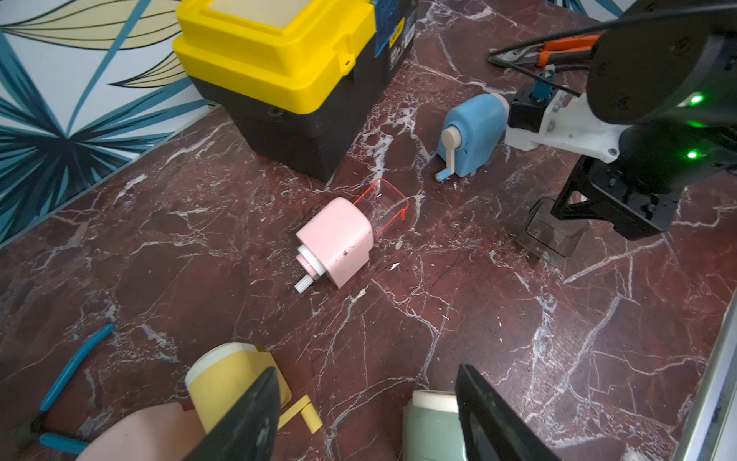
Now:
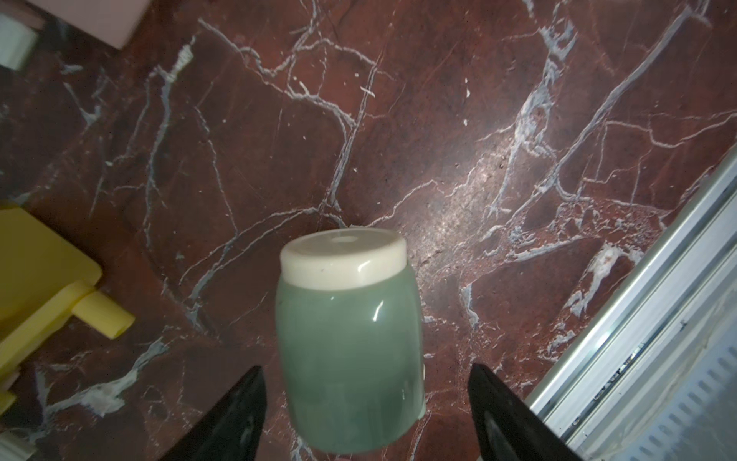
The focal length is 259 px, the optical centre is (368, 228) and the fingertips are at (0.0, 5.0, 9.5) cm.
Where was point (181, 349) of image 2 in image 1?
out of view
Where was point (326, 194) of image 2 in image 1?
[421, 371]
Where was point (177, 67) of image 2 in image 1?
[358, 296]
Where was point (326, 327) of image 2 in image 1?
[443, 431]
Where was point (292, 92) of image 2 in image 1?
[407, 313]
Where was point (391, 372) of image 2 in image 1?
out of view
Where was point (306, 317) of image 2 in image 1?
[434, 426]
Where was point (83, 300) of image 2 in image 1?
[306, 407]
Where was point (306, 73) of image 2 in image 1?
[415, 305]
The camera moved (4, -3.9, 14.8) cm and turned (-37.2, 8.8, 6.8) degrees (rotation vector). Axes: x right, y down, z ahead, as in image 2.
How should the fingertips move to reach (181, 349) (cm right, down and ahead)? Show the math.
In image 1: out of view, so can't triangulate
Depth by eye ~ 16.4 cm
Right of the camera ~ -11.9 cm
Down from the camera ~ 7.2 cm
Offset = (right, down, depth) - fingertips = (-11.9, 7.2, 16.4) - (0.0, 5.0, 9.5) = (-11.9, 2.2, 6.9) cm
Would the fingertips close on that exact spot? no
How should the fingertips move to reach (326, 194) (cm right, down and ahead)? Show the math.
In image 1: (421, 371)
Lens distortion: small
Without the rotation = (421, 371) rotated by (37.2, -8.8, -6.8) degrees = (381, 185)
Disparity in x = 381 - 326 = 55 px
Pixels from centre = 381 - 368 = 13 px
Depth = (focal length * move right - pixels from centre * move ahead) / disparity = (259 * 4 - 13 * 14.8) / 55 = (1036 - 192.4) / 55 = 843.6 / 55 = 15.3 cm
Right of the camera = (x - centre x) * depth / focal length = (326 - 368) * 15.3 / 259 = -2.5 cm
Down from the camera = (y - centre y) * depth / focal length = (194 - 228) * 15.3 / 259 = -2.0 cm
Offset = (right, down, depth) - fingertips = (-2.5, -2.0, 15.3) - (0.0, 5.0, 9.5) = (-2.5, -7.0, 5.8) cm
Would the fingertips close on that exact spot? no
